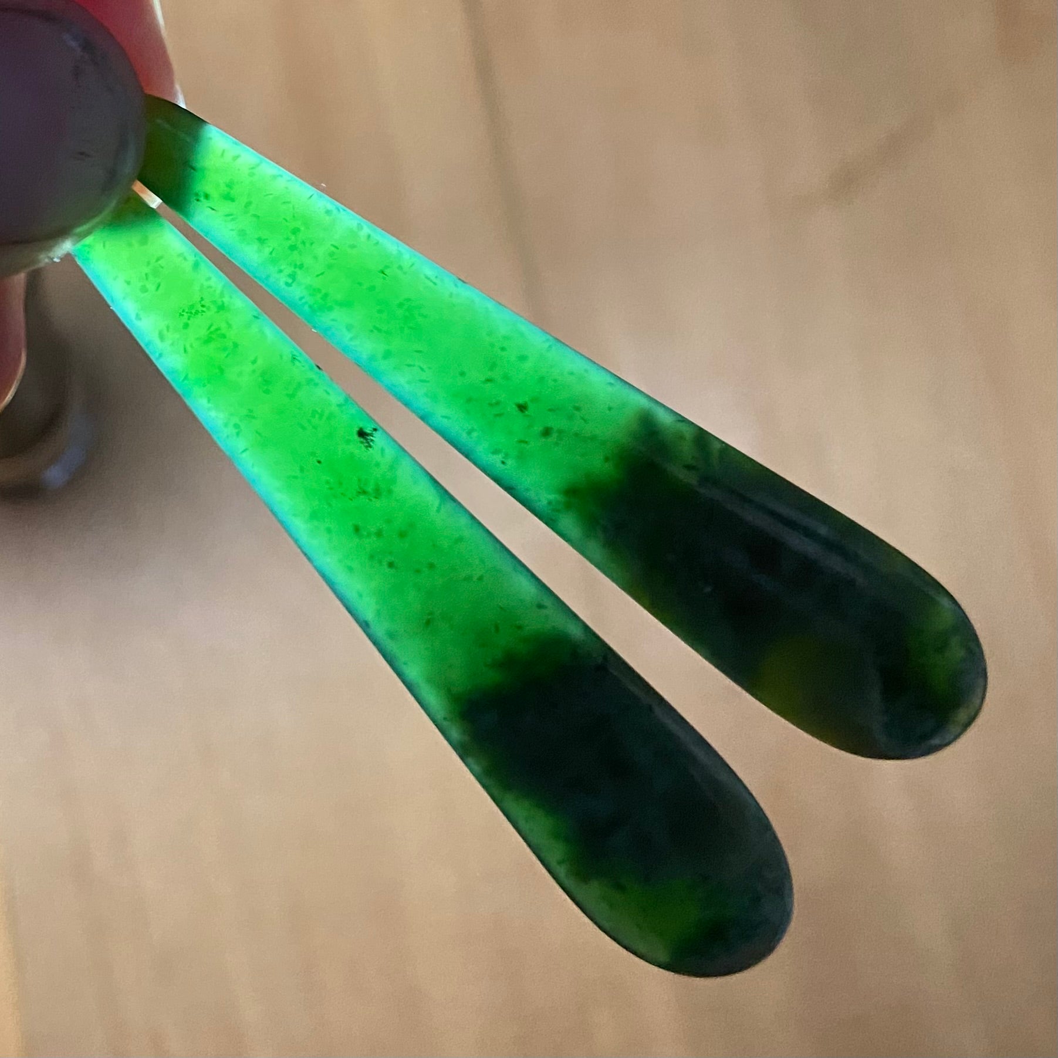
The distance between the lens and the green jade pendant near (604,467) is 8.4 centimeters.
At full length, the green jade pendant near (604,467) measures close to 5.6 centimeters.
